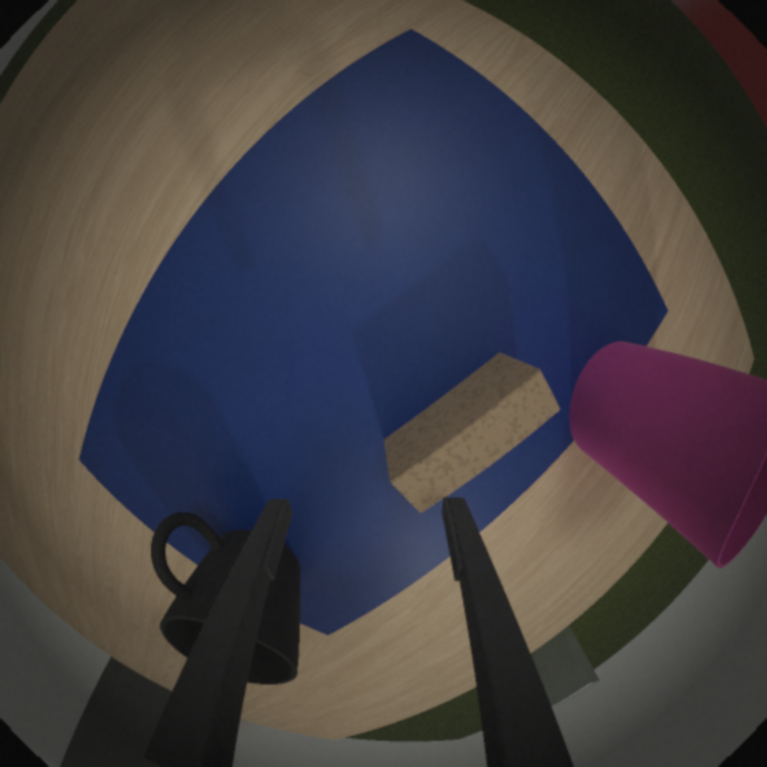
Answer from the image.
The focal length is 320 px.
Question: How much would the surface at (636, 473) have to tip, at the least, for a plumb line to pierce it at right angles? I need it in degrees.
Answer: approx. 89°

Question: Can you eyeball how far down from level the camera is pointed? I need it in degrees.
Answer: approx. 75°

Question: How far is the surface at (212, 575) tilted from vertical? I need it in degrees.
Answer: approx. 6°

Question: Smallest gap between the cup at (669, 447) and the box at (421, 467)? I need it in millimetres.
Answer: approx. 48 mm

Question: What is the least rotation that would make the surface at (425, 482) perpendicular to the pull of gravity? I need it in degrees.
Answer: approx. 0°

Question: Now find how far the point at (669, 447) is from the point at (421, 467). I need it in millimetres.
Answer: approx. 131 mm

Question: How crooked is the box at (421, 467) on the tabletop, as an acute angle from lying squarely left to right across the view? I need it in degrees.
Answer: approx. 38°

